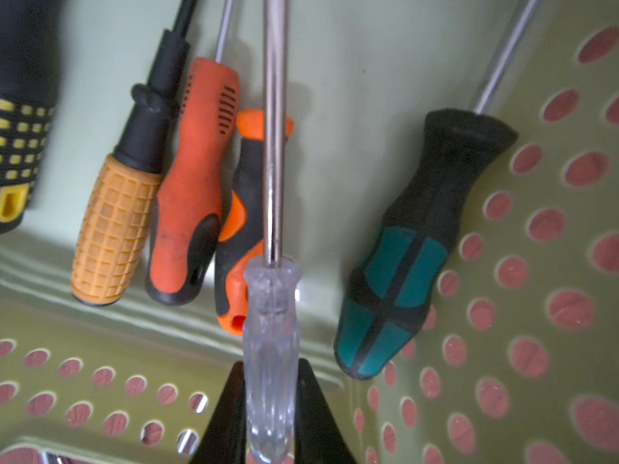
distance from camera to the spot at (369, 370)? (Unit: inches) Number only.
4.2
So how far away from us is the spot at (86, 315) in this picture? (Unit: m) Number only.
0.119
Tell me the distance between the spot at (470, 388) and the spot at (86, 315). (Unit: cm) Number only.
16.5
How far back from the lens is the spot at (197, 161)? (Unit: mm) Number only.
84
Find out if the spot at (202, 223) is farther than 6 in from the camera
No
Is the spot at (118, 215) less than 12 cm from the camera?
Yes
